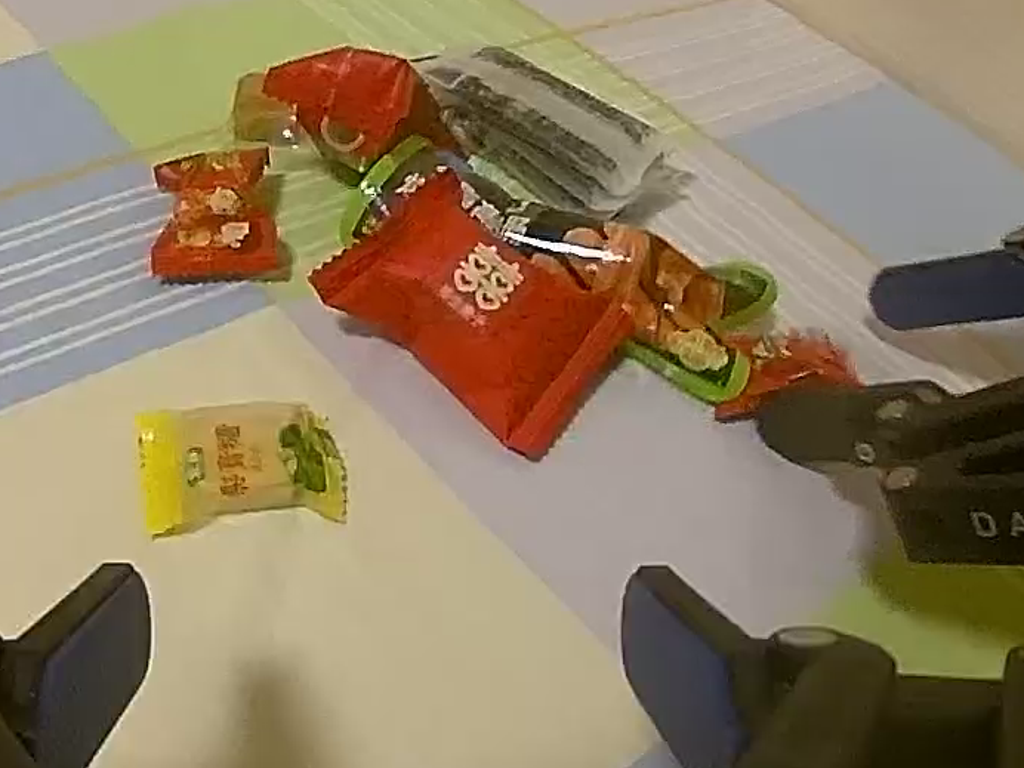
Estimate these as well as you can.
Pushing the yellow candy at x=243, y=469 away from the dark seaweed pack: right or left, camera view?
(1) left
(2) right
(1) left
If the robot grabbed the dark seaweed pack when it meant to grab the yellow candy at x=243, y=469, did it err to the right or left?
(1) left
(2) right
(2) right
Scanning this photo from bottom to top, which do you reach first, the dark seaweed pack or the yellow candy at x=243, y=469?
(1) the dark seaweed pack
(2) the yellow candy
(2) the yellow candy
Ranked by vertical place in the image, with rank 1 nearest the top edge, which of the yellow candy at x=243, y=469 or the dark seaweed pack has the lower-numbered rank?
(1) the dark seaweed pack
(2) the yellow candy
(1) the dark seaweed pack
